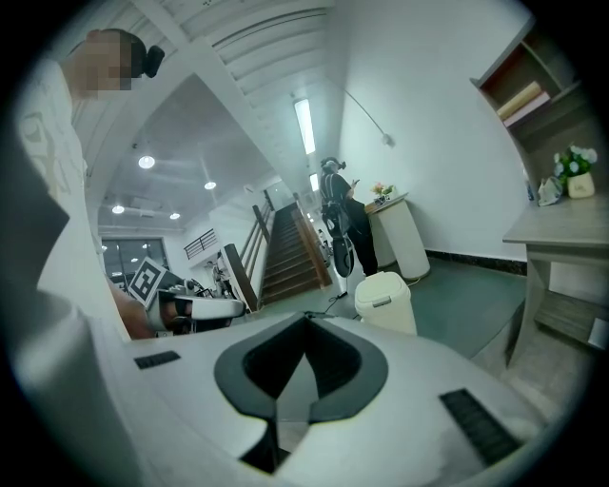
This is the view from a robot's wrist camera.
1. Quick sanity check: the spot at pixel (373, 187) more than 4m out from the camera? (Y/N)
N
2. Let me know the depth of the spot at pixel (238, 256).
265.9cm
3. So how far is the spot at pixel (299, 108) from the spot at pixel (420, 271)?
238.0cm
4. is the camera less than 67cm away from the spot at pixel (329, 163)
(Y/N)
N
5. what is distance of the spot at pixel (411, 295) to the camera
100.6cm
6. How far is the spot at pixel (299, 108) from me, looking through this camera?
149.8cm
